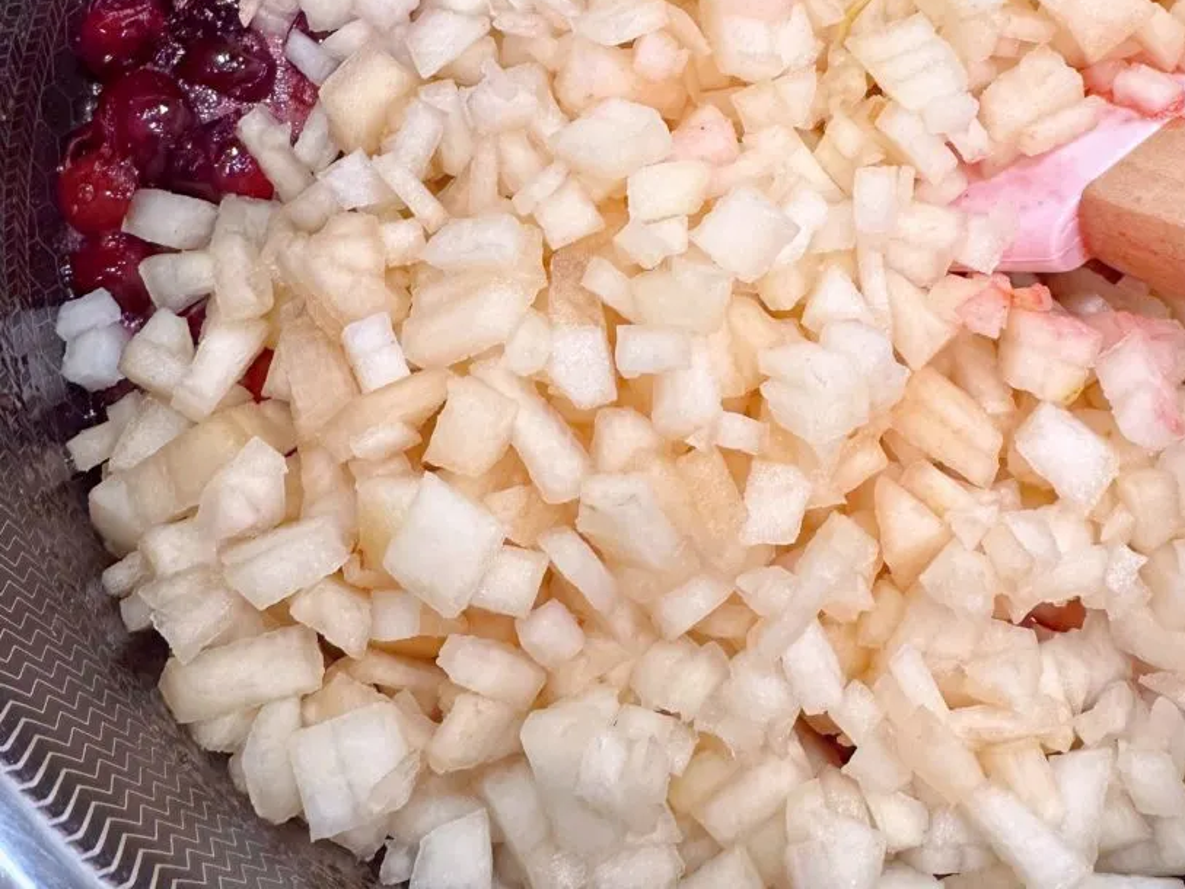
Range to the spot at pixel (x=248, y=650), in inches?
That's 10.9 in.

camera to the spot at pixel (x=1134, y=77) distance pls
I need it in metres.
About 0.293 m.

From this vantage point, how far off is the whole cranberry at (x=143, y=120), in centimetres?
I'd estimate 30.4 cm.

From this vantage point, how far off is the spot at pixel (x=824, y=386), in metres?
It's roughly 0.270 m from the lens.

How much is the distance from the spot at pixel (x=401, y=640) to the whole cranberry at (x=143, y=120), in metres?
Somewhere around 0.083 m.

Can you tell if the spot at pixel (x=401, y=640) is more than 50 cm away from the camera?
No.

